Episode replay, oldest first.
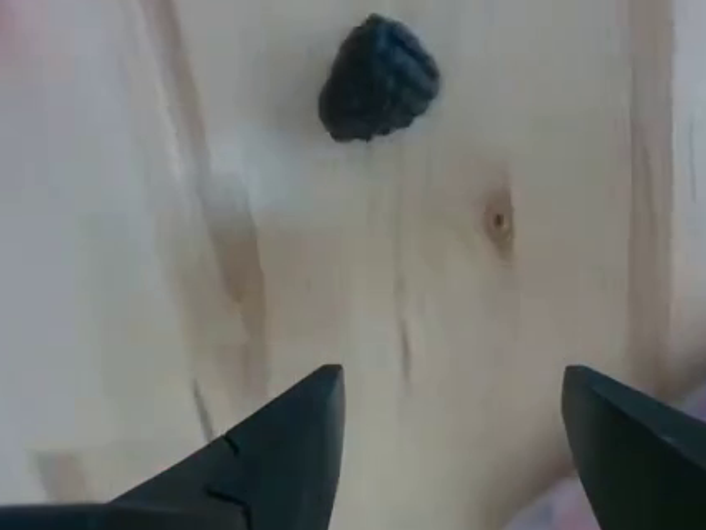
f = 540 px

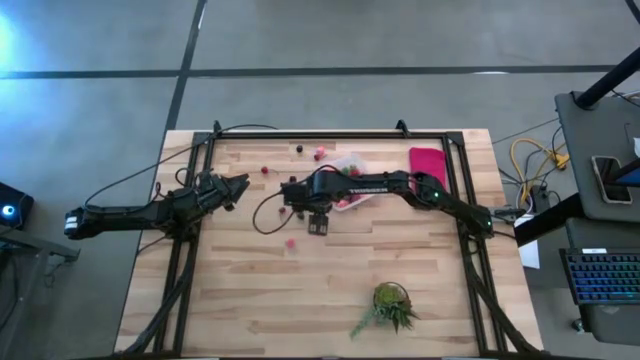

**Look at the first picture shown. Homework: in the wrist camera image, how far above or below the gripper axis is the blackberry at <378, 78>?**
2 inches up.

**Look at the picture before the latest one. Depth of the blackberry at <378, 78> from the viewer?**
Around 4 inches.

